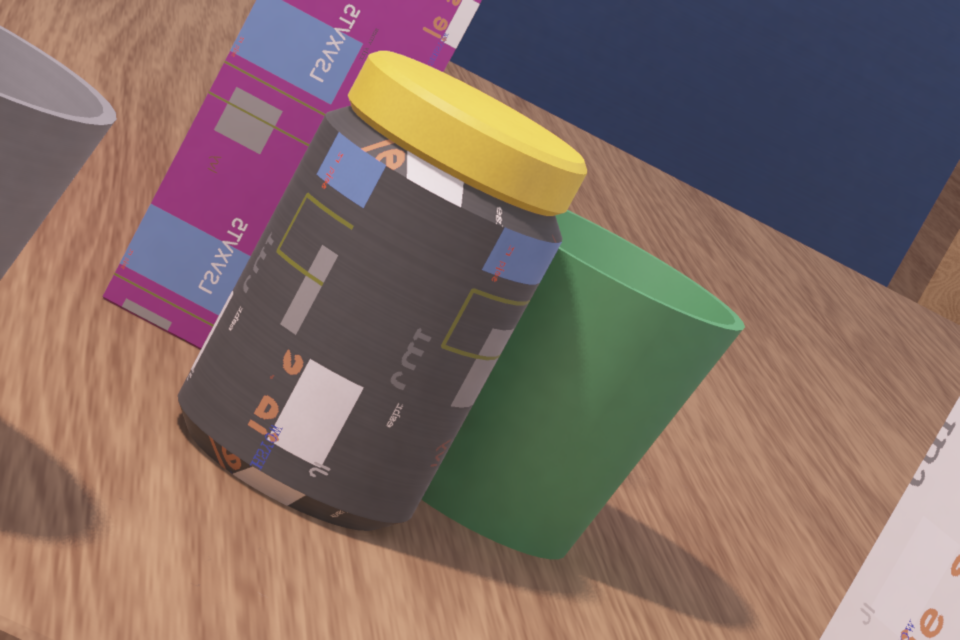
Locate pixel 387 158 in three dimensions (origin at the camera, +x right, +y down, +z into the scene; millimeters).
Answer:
(-22, -39, 774)

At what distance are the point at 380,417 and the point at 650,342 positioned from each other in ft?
0.308

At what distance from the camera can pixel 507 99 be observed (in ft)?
6.013

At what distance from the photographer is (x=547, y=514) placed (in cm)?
86.3

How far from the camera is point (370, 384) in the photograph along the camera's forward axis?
78.0 centimetres

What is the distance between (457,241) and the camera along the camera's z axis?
0.773 meters

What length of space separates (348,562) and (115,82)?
19.41 inches

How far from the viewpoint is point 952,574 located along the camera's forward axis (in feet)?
2.490

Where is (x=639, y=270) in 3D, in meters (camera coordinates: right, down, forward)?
(0.045, -0.014, 0.913)

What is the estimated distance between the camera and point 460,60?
11.140 feet

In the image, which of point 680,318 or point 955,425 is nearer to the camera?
point 955,425

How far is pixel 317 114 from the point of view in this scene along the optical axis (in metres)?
0.883

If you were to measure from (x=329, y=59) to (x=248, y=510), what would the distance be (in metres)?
0.161

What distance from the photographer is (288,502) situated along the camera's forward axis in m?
0.790

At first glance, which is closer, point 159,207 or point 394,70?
point 394,70

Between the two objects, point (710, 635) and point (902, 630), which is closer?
point (902, 630)

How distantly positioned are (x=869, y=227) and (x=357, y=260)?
2.911 meters
